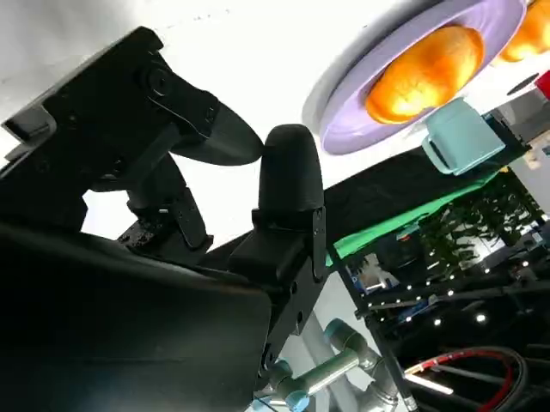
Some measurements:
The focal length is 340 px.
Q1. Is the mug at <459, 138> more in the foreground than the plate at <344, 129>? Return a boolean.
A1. False

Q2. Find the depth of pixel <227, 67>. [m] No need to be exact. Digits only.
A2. 0.19

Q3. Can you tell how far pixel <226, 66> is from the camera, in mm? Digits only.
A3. 193

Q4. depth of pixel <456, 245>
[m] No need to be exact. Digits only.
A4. 4.01

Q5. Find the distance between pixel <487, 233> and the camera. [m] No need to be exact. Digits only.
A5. 3.86

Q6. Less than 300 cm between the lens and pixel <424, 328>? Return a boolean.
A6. False

